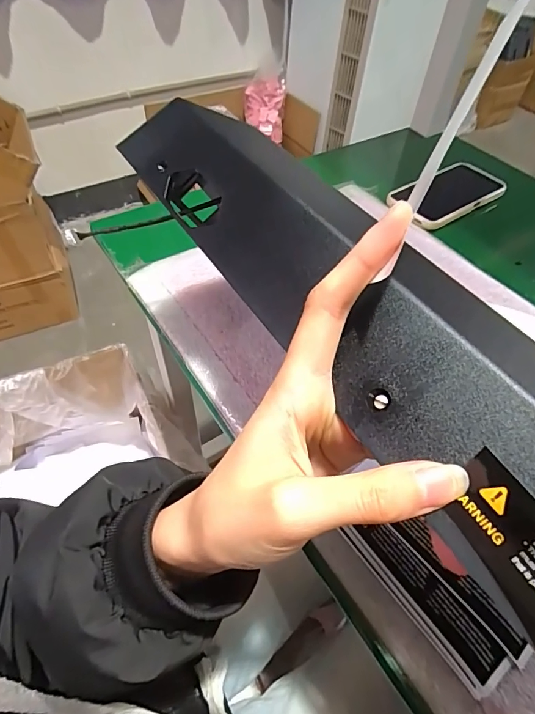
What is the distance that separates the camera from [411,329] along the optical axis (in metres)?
0.155

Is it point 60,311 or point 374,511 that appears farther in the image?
point 60,311

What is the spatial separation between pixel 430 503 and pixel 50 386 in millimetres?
838

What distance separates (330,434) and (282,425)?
0.080 ft

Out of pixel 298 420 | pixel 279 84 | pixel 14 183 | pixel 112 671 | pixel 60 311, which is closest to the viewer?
pixel 298 420

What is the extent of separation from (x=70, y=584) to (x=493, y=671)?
23.5 cm

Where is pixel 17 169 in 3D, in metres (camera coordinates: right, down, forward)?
(-0.622, -0.466, 1.026)

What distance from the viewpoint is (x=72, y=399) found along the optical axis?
875 mm

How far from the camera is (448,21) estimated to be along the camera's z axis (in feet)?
1.885

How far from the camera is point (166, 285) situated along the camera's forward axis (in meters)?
0.421

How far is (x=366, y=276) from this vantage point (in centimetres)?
14.3

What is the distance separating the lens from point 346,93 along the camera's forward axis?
1.630 metres

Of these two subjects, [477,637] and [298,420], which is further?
[477,637]

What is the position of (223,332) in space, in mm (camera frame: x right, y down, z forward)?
(-41, -22, 378)

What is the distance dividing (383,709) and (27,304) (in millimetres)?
1321

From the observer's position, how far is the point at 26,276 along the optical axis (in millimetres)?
1207

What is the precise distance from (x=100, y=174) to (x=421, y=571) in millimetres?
1785

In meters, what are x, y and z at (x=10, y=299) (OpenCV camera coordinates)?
(-0.774, -0.174, 1.241)

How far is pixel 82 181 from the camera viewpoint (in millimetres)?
1572

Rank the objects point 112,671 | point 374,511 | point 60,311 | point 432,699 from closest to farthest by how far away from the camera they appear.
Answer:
point 374,511, point 112,671, point 432,699, point 60,311

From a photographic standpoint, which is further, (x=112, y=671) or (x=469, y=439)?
(x=112, y=671)

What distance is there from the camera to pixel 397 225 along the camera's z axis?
0.439 ft

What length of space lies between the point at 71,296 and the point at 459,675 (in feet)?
4.576
